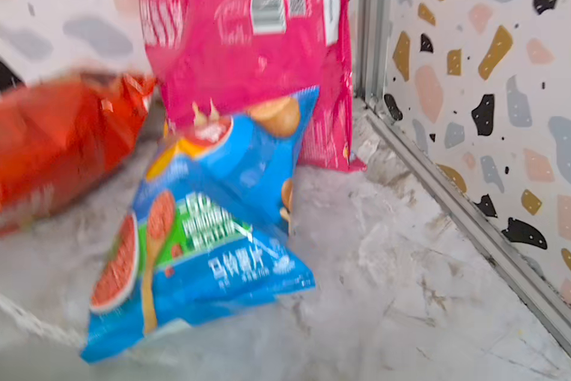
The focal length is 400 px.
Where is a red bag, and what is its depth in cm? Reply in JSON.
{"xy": [249, 38], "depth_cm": 34.9}
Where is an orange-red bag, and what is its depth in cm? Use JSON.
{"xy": [40, 143], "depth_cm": 30.6}
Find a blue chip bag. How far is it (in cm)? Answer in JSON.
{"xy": [204, 226], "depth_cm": 25.4}
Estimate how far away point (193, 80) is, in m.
0.381
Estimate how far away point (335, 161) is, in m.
0.417
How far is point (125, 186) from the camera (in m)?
0.418
